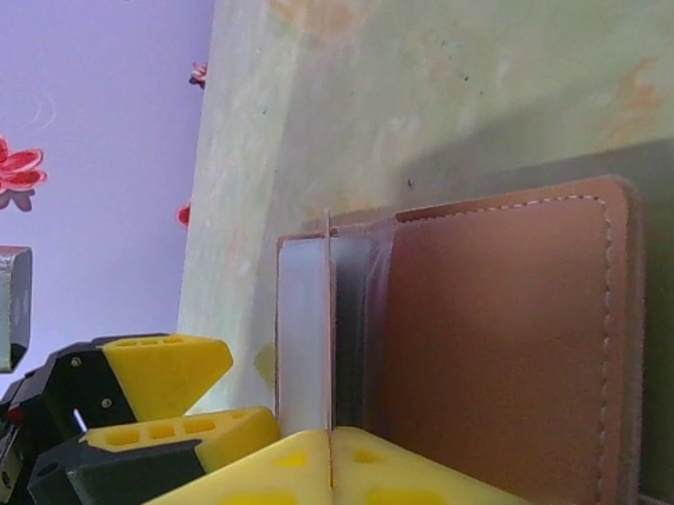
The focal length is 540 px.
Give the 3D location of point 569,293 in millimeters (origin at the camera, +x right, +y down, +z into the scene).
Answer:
(32, 6, 76)

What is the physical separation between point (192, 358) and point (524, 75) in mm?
214

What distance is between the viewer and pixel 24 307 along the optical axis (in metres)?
0.197

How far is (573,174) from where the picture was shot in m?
0.090

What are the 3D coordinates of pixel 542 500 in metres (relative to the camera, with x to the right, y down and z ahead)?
(0.030, 0.036, 0.079)

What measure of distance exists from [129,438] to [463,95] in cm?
13.9

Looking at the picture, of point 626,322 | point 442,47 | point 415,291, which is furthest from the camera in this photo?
point 442,47

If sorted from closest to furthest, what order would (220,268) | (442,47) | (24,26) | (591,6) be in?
1. (591,6)
2. (442,47)
3. (220,268)
4. (24,26)

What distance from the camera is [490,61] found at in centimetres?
11.4

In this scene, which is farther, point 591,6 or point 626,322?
point 591,6

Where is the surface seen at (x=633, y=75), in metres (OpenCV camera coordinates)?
(0.045, -0.027, 0.081)

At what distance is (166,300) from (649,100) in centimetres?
64.2

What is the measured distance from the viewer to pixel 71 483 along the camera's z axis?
153mm

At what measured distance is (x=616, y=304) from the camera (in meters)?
0.070

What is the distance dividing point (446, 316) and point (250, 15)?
13.37 inches

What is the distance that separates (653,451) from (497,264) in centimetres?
3.4

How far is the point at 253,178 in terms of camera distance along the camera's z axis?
0.313m

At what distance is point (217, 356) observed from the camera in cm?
27.3

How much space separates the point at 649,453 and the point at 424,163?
0.269ft

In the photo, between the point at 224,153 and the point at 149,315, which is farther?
the point at 149,315

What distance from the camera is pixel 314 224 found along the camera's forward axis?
206mm

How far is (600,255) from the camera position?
72mm

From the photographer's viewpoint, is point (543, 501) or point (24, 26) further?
point (24, 26)
